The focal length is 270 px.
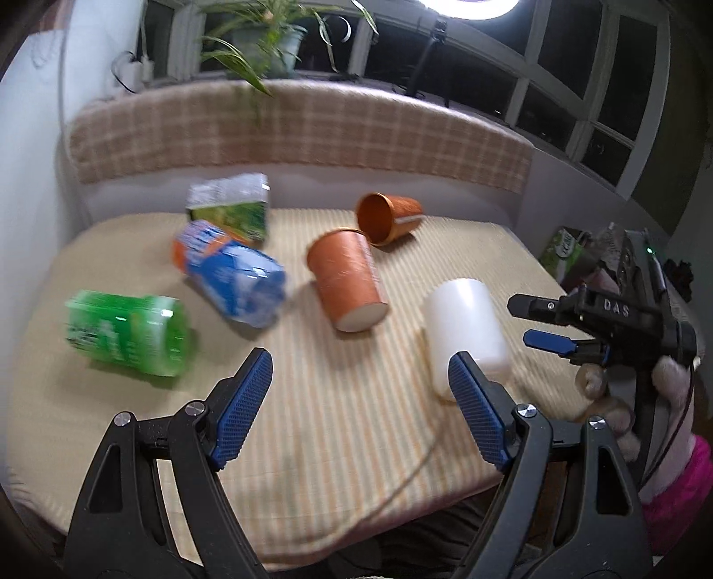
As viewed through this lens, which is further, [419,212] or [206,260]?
[419,212]

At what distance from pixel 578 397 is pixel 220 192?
19.58 inches

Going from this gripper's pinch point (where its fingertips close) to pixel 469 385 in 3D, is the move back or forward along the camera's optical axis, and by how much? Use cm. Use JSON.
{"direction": "back", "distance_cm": 4.1}

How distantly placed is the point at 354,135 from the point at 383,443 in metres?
0.409

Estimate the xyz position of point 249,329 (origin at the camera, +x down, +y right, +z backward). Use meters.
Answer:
(0.044, -0.101, -0.240)

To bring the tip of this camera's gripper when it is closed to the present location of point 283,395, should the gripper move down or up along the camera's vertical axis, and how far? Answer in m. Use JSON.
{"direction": "down", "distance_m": 0.056}

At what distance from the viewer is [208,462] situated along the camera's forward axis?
51 millimetres

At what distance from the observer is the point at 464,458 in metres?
0.183

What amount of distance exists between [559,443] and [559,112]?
1959 millimetres

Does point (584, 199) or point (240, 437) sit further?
point (584, 199)

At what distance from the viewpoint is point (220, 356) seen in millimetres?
213

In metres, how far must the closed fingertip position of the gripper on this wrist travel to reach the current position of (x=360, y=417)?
0.102

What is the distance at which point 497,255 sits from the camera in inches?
16.99

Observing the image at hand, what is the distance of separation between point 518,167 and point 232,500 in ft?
2.267

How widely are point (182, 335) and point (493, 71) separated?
1577 millimetres

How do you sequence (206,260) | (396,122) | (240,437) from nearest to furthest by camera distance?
1. (240,437)
2. (206,260)
3. (396,122)

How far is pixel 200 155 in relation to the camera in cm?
34.0

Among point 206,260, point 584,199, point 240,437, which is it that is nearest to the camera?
point 240,437

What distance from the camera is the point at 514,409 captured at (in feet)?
0.226

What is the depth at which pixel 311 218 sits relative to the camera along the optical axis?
39.6 centimetres

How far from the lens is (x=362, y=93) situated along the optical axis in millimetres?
343

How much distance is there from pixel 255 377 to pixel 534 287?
44.3cm

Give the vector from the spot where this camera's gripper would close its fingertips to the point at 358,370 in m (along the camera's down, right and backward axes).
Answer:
(0.043, 0.001, -0.103)

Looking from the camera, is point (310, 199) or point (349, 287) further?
point (310, 199)

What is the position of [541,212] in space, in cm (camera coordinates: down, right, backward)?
(-19.5, 50.9, -62.0)

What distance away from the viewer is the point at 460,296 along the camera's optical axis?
22.8 centimetres

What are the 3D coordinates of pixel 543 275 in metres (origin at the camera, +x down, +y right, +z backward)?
(-0.013, 0.339, -0.419)
